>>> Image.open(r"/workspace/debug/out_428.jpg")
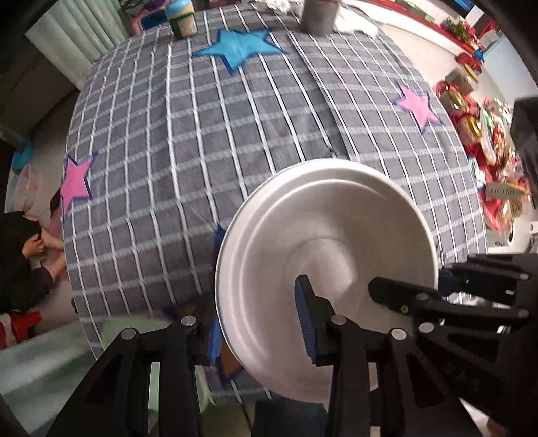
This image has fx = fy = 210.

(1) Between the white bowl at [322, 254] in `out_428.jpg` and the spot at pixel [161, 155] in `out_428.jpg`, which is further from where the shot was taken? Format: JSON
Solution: {"estimate": "spot at pixel [161, 155] in `out_428.jpg`"}
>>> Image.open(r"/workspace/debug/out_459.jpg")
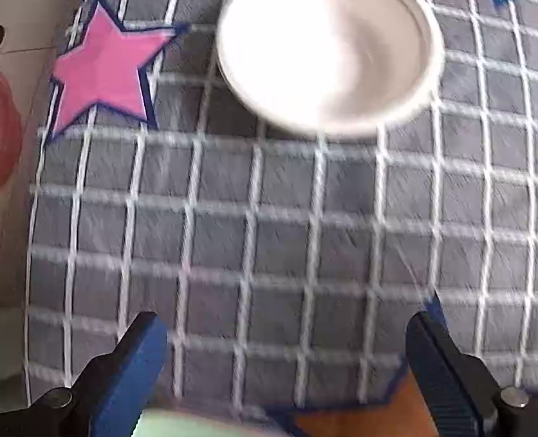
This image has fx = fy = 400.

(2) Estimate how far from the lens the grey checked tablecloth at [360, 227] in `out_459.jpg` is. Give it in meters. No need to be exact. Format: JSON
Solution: {"estimate_m": 0.24}
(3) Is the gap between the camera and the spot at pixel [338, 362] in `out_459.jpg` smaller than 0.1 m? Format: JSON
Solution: {"estimate": false}
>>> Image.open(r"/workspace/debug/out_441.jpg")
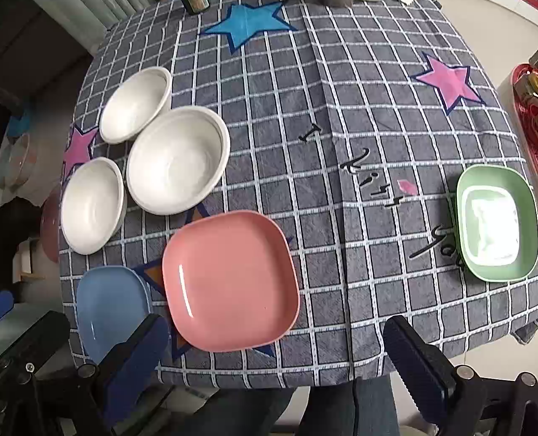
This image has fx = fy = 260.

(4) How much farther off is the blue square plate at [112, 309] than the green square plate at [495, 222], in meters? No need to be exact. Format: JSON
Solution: {"estimate_m": 0.05}
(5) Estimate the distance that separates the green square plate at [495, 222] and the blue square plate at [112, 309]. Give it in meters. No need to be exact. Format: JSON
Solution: {"estimate_m": 0.52}
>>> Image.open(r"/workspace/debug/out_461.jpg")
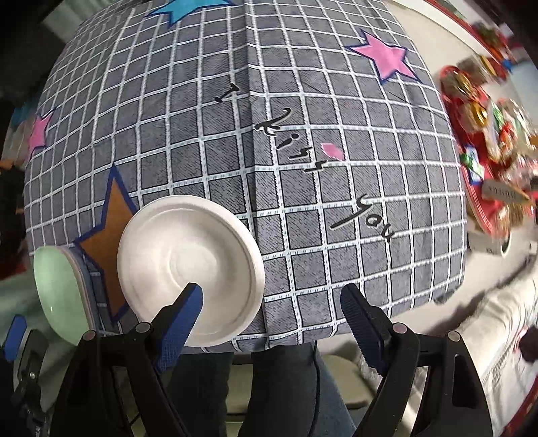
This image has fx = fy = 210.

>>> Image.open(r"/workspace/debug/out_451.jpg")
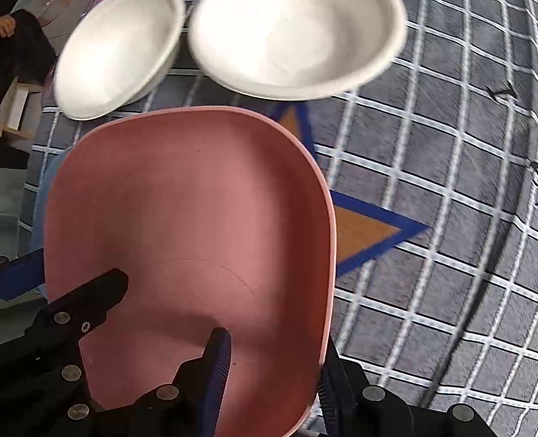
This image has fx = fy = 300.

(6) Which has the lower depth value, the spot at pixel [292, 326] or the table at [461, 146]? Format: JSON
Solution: {"estimate": "spot at pixel [292, 326]"}
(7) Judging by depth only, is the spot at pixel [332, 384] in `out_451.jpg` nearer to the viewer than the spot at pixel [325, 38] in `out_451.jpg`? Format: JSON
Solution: {"estimate": true}
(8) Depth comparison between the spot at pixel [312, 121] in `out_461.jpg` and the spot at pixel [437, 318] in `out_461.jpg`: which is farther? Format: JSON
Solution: {"estimate": "spot at pixel [437, 318] in `out_461.jpg`"}
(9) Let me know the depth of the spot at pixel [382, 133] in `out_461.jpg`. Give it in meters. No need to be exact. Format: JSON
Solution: {"estimate_m": 0.22}
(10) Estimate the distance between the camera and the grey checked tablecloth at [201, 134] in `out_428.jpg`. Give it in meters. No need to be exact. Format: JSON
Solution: {"estimate_m": 0.24}
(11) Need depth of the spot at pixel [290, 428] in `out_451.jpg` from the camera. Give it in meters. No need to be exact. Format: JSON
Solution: {"estimate_m": 0.10}
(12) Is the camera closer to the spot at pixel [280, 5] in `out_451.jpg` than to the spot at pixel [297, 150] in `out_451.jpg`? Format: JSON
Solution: {"estimate": false}
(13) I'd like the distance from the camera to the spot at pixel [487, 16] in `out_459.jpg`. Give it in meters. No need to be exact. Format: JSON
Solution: {"estimate_m": 0.25}
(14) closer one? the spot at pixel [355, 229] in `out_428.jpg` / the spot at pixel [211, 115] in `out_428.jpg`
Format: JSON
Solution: {"estimate": "spot at pixel [355, 229] in `out_428.jpg`"}
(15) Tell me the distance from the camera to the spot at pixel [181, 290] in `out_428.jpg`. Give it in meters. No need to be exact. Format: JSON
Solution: {"estimate_m": 0.21}
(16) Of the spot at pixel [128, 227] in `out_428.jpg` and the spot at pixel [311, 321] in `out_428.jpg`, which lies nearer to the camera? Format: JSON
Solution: {"estimate": "spot at pixel [311, 321] in `out_428.jpg`"}
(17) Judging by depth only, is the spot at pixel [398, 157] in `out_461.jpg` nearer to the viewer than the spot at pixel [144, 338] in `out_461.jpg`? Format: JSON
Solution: {"estimate": false}
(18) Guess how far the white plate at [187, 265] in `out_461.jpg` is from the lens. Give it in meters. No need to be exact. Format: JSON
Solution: {"estimate_m": 0.21}
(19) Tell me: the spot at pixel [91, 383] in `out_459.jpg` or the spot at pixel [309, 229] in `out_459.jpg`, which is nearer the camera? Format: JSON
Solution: {"estimate": "spot at pixel [91, 383] in `out_459.jpg`"}
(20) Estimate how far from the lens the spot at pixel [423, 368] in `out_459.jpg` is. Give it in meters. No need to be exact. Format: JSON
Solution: {"estimate_m": 0.09}
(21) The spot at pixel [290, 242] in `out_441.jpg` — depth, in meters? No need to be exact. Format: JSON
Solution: {"estimate_m": 0.28}
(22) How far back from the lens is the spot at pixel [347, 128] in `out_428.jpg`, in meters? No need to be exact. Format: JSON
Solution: {"estimate_m": 0.24}
